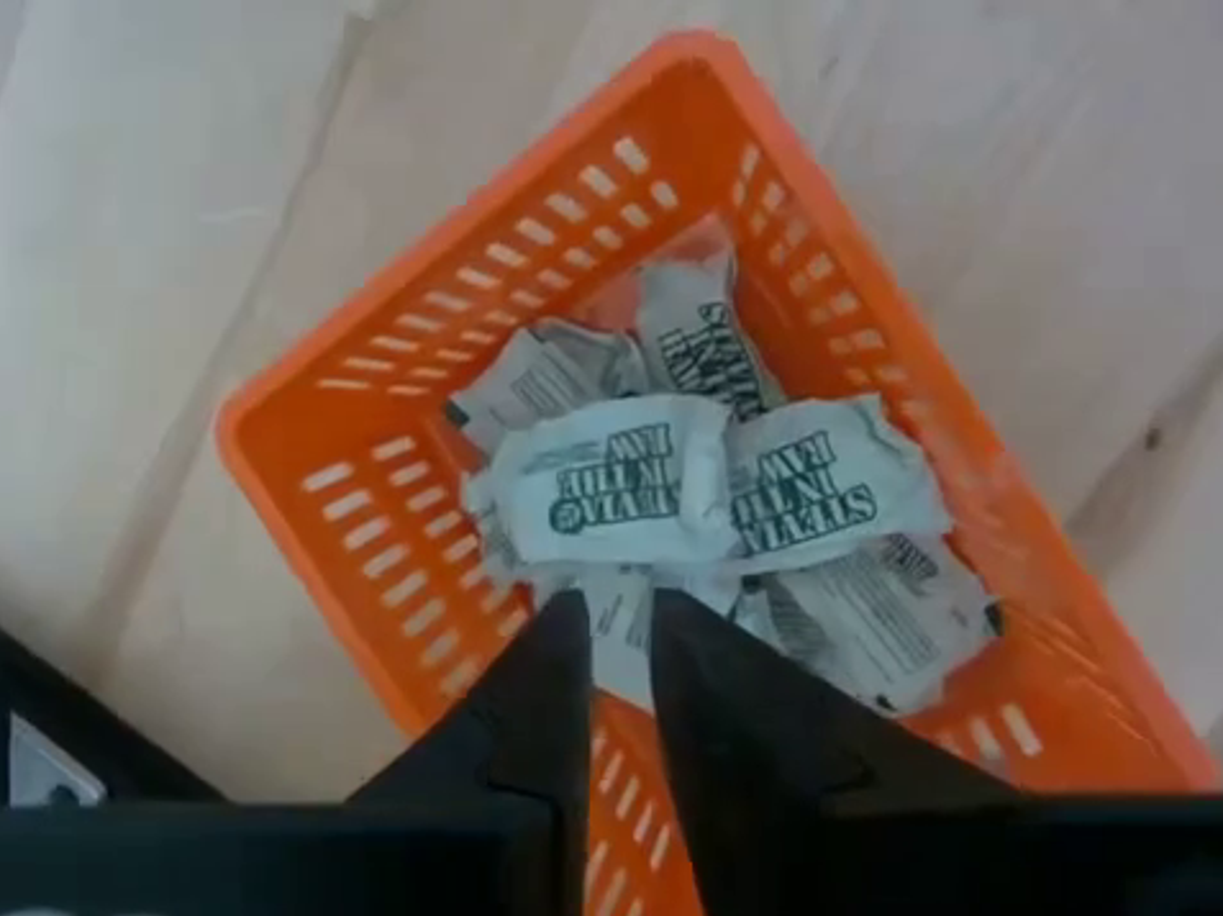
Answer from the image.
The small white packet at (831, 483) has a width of 0.035 m.
